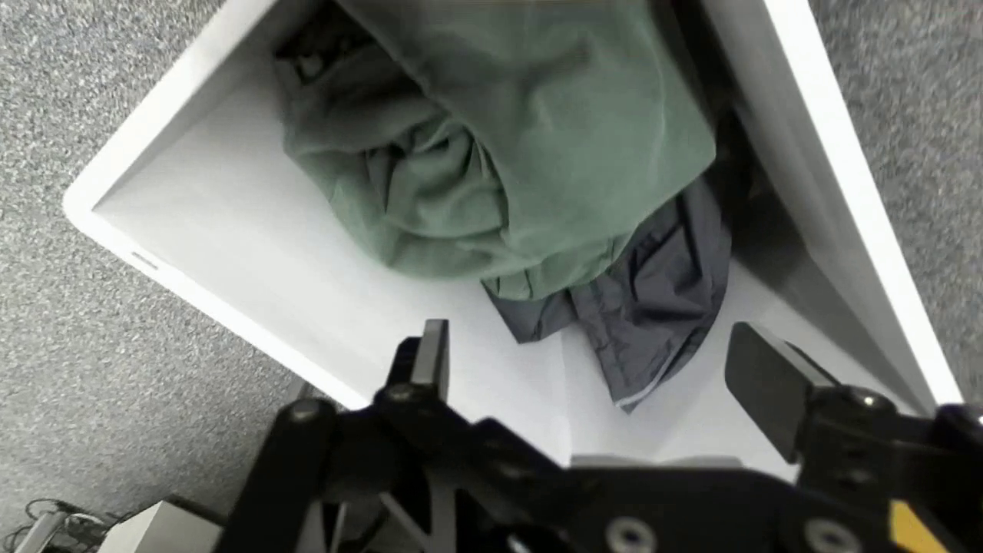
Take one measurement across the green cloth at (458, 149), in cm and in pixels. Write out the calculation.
True span ≈ 36.7 cm
Endpoints: (286, 149), (713, 149)
Span in the image = 713 - 286 = 427 px
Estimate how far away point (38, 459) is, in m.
1.913
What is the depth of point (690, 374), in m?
0.652
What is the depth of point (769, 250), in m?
0.694
